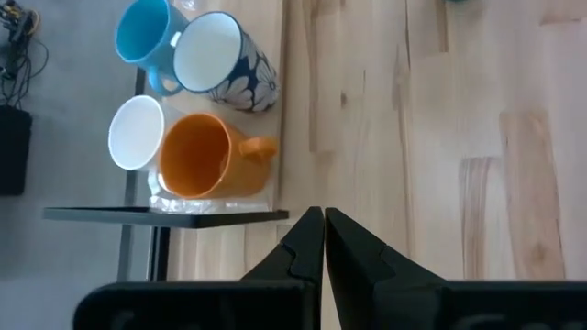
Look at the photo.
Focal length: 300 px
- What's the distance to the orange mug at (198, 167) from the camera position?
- It's about 336 millimeters away.
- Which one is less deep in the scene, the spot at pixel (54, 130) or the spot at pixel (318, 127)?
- The closer one is the spot at pixel (318, 127).
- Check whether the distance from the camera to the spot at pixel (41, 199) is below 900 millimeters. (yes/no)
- No.
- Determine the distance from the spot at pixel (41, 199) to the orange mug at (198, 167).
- I get 2351 millimeters.
